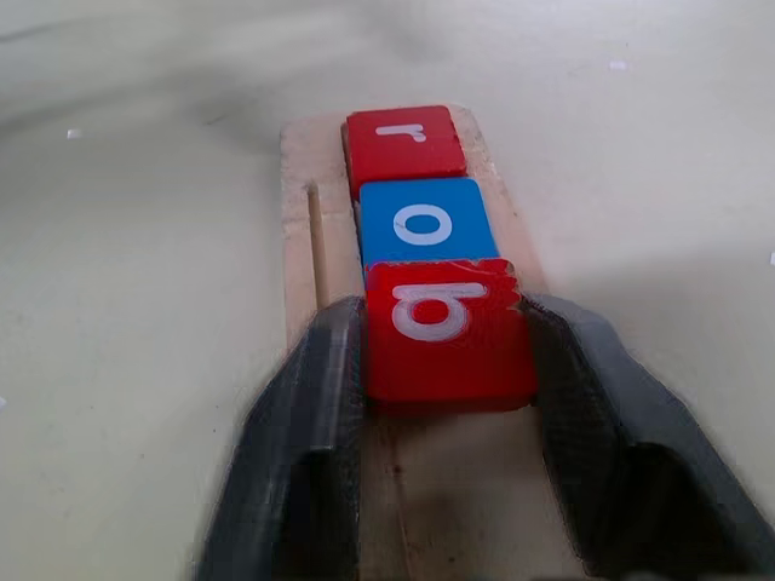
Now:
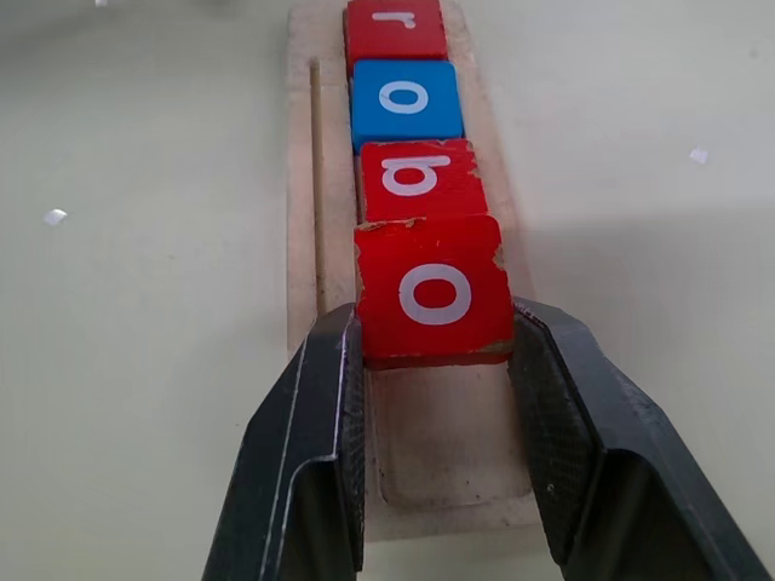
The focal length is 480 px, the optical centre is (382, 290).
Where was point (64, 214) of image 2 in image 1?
[3, 404]
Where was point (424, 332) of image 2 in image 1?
moved
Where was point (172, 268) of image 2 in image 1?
[140, 473]
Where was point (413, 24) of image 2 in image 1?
[423, 137]
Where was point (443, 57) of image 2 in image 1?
[463, 173]
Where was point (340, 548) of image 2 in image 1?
on the gripper
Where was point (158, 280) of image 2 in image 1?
[120, 493]
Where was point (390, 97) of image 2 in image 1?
[406, 225]
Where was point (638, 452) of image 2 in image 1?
on the gripper
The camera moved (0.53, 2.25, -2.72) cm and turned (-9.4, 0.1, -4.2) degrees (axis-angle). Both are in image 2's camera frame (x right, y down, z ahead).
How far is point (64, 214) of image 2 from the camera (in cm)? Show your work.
In image 1: (3, 404)
Lens distortion: small
With the camera's turn undone = (3, 404) rotated by (9.4, -0.1, 4.2) degrees = (5, 296)
Parallax in y = 296 - 214 = 82 px
Pixels from centre = 296 - 290 = 6 px
Depth = (focal length · move down - pixels from centre · move ahead) / parallax = (480 · 2.25 - 6 · (-2.72)) / 82 = (1080 - (-16.32)) / 82 = 1096.32 / 82 = 13.4 cm
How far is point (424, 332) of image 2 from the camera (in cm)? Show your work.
In image 1: it moved, so can't triangulate
Depth ≈ 9.1 cm
